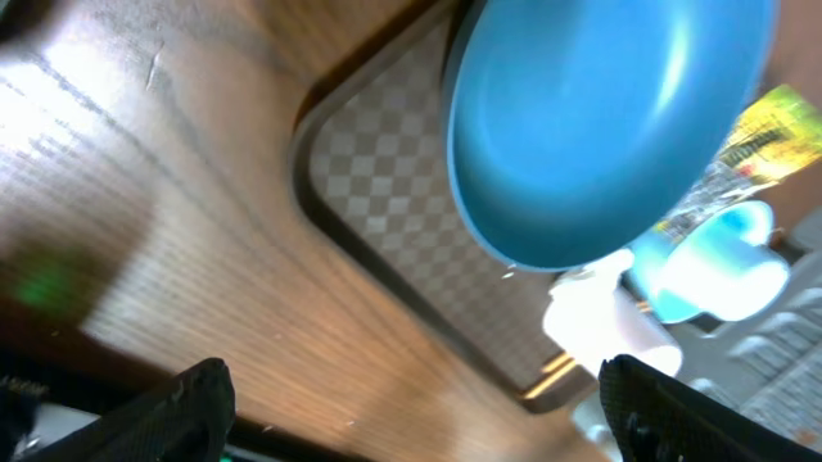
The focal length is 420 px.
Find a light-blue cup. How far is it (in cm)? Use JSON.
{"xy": [717, 275], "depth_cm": 30.3}
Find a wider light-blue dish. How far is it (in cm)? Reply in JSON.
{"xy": [600, 87], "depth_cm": 26.2}
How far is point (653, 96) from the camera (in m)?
0.271
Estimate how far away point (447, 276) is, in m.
0.299
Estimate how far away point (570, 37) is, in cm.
23.6
